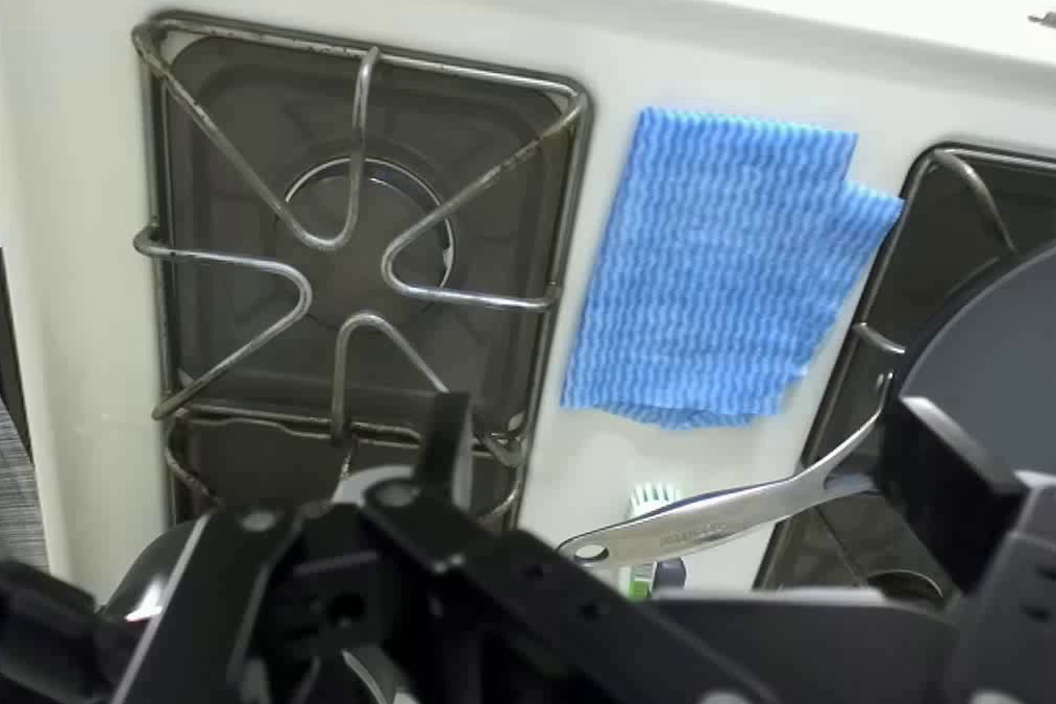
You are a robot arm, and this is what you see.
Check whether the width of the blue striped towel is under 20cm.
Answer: yes
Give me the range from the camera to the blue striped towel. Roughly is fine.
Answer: approx. 40cm
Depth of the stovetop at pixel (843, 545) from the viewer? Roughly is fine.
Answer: approx. 50cm
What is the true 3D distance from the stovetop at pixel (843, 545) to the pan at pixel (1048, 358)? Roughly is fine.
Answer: approx. 18cm
